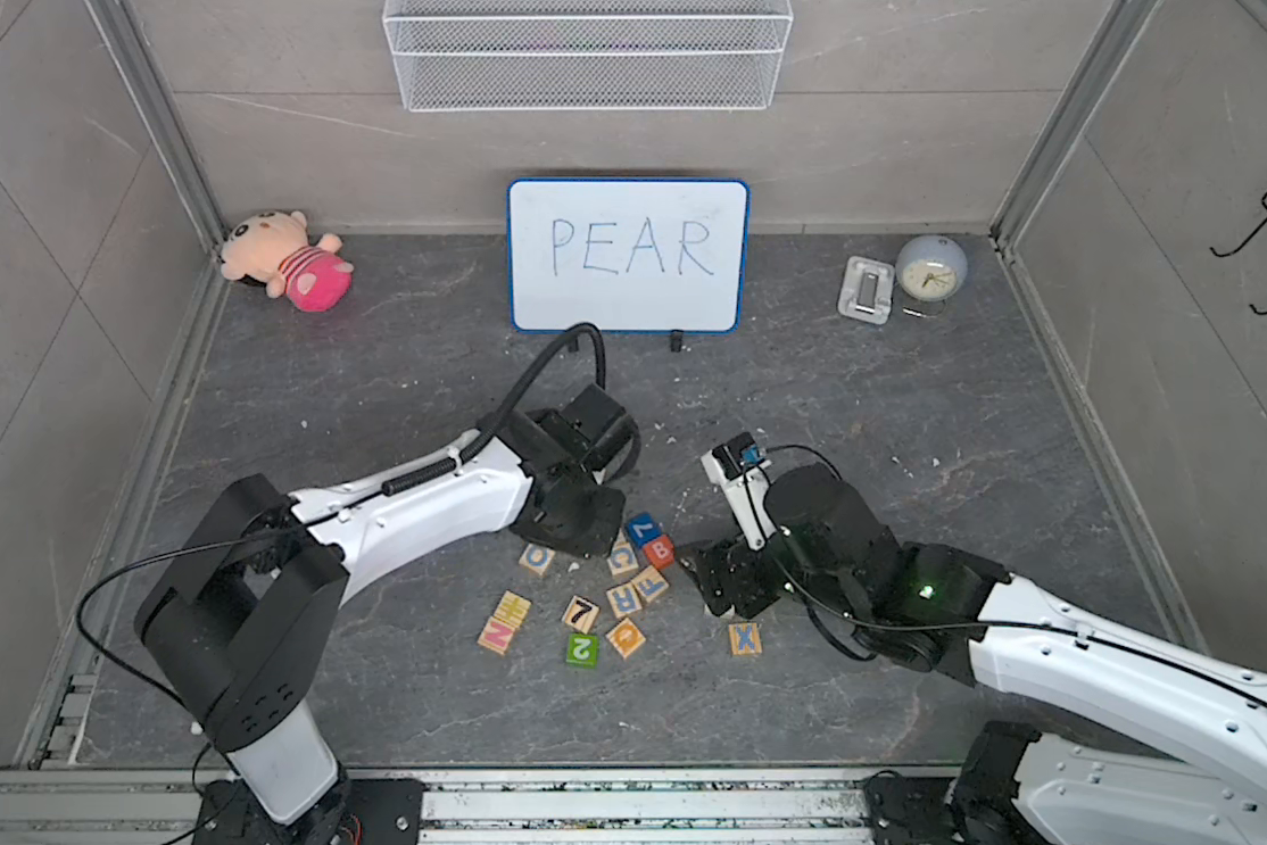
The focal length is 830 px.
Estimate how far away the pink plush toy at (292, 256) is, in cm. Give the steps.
True size ≈ 19.1 cm
Edges: (227, 228), (356, 283)
Size in pixels = sqrt((356 - 227)^2 + (283 - 228)^2) = 140 px
Depth = focal length * true size / size in pixels = 830 * 19.1 / 140 = 113.2 cm
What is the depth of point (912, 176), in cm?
119.6
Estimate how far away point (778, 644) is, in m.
0.86
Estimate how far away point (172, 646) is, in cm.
47.1
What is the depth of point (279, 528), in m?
0.49
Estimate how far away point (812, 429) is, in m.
1.02
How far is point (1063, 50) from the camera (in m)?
1.04
